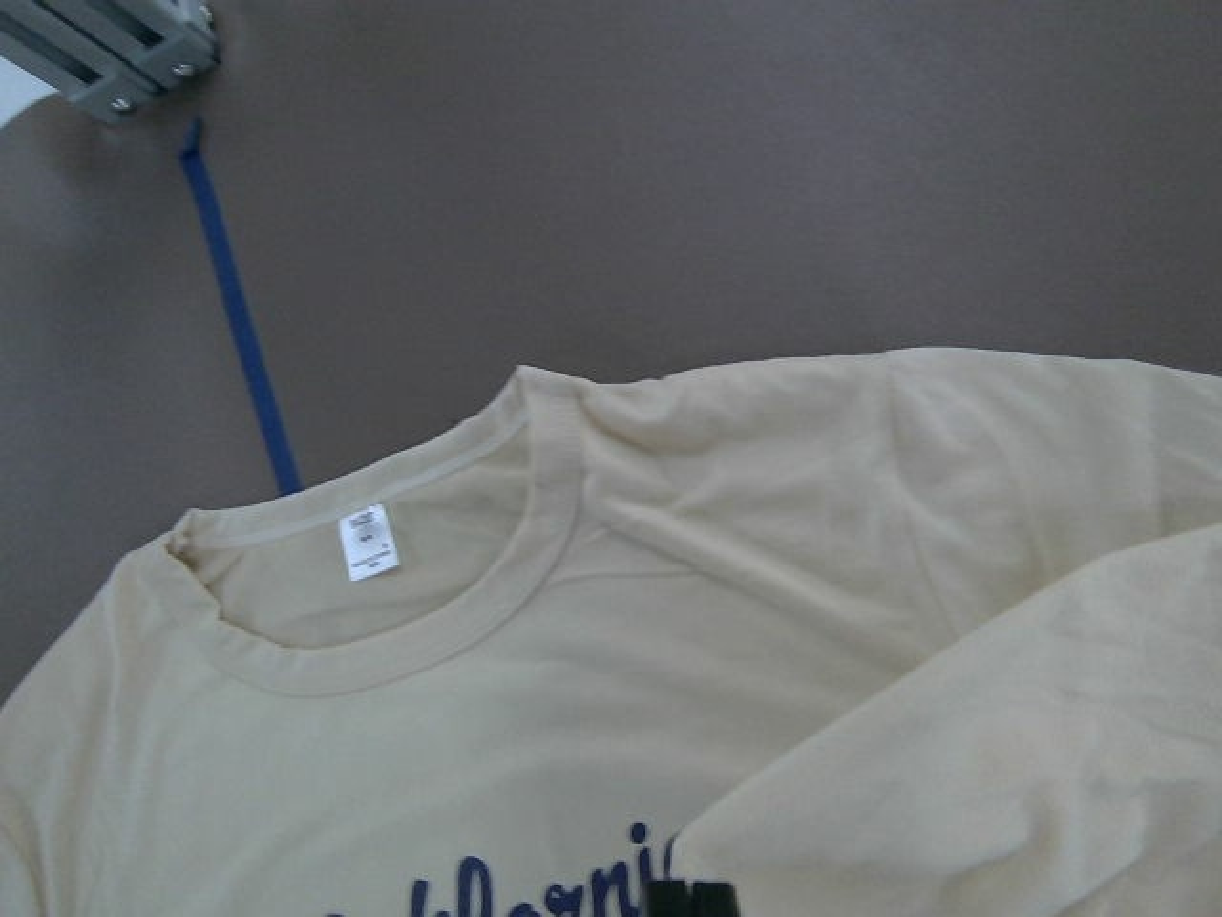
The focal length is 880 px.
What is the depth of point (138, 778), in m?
0.354
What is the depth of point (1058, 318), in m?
0.289
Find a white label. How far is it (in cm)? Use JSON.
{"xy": [367, 539], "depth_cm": 34.1}
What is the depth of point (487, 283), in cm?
34.5
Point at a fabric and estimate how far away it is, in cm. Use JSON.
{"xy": [850, 635], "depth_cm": 28.2}
